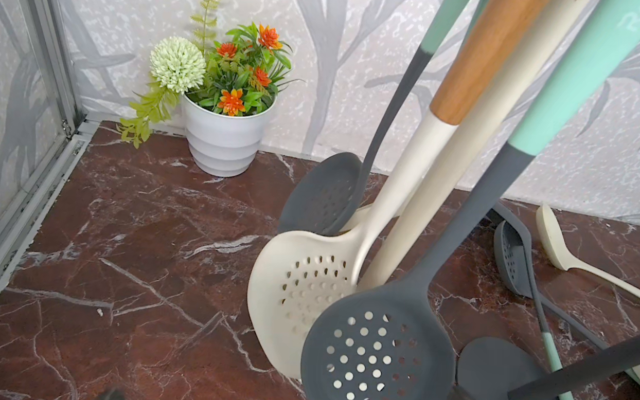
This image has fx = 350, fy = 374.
### What's the distance from my viewpoint to the surface at (559, 87)? Tell me briefly.
Somewhere near 14.2 centimetres.

### What's the distance from my viewpoint to the surface at (293, 9)? Tell me briefly.
Somewhere near 46.6 centimetres.

### What's the distance from my viewpoint to the surface at (316, 381)? Tell me briefly.
Somewhere near 23.1 centimetres.

### What's the distance from my viewpoint to the surface at (93, 84)? Tell me briefly.
Somewhere near 50.9 centimetres.

### What's the distance from my viewpoint to the surface at (352, 361)? Tell me briefly.
Somewhere near 23.4 centimetres.

### What's the distance from my viewpoint to the surface at (97, 47)? Tell me briefly.
Somewhere near 47.3 centimetres.

### Find the distance between the surface at (332, 268) and the camera. Tell me briefly.
25.9 centimetres from the camera.

